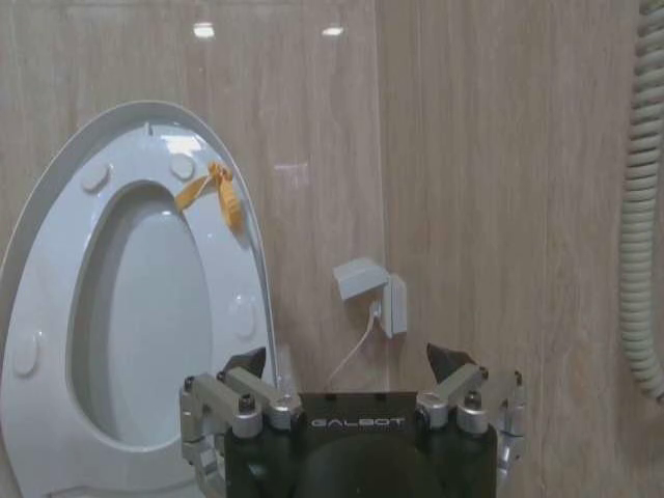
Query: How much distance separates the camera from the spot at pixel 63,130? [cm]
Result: I'd estimate 75.5 cm.
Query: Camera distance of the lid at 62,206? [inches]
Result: Somewhere near 20.3 in.
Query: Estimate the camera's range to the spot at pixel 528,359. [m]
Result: Maybe 0.385 m.
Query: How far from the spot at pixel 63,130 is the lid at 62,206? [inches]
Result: Around 13.5 in.
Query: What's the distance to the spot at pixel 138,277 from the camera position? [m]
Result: The camera is 0.556 m from the spot at pixel 138,277.
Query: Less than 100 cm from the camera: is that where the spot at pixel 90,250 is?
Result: Yes.
